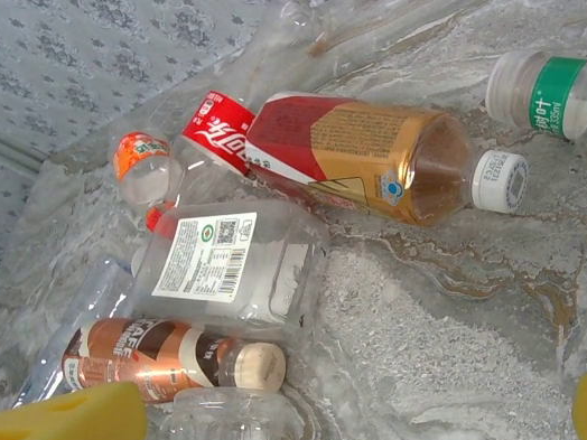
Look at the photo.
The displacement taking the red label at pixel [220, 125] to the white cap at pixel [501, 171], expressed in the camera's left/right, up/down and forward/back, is 17.8 cm right, 5.7 cm down and 14.3 cm back.
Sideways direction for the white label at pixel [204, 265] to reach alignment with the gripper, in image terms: right.
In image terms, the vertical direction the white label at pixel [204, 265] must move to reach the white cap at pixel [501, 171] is up.
